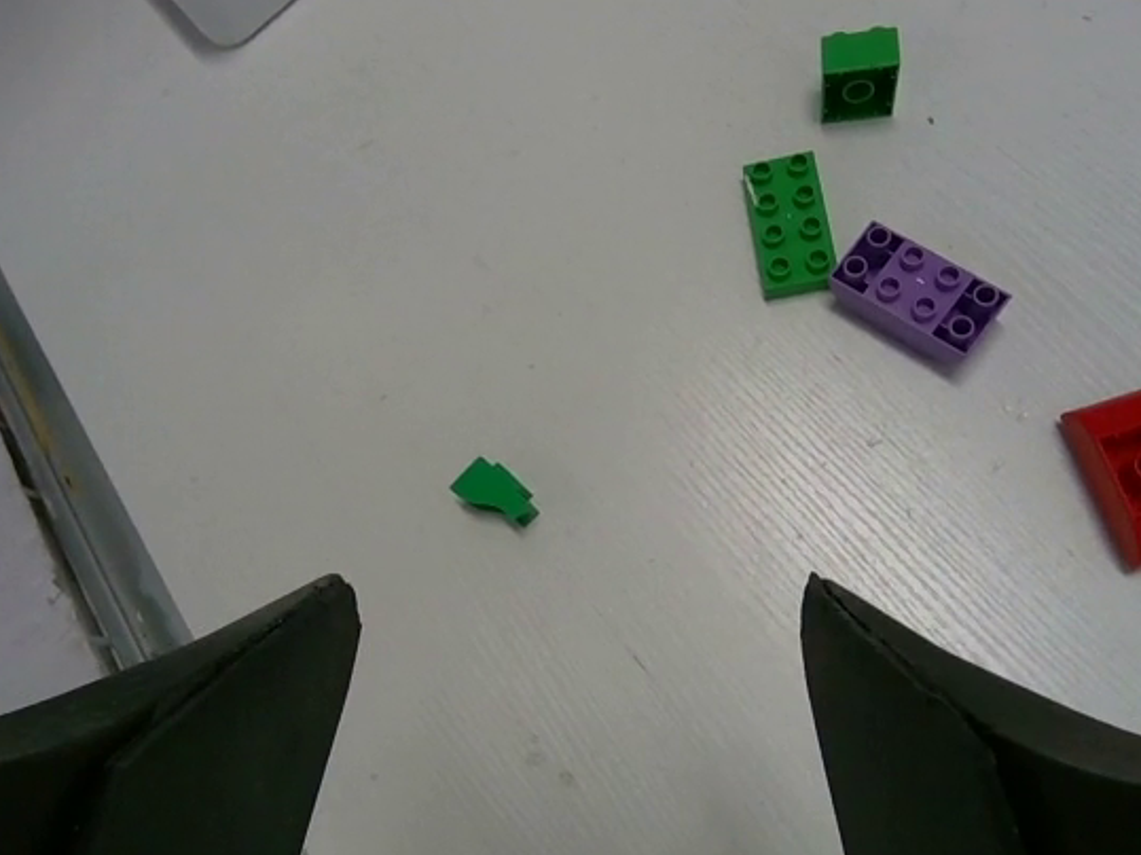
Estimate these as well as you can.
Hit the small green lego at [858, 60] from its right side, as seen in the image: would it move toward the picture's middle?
yes
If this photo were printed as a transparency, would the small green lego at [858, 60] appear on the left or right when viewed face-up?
right
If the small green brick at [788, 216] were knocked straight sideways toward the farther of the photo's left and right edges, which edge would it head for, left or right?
left
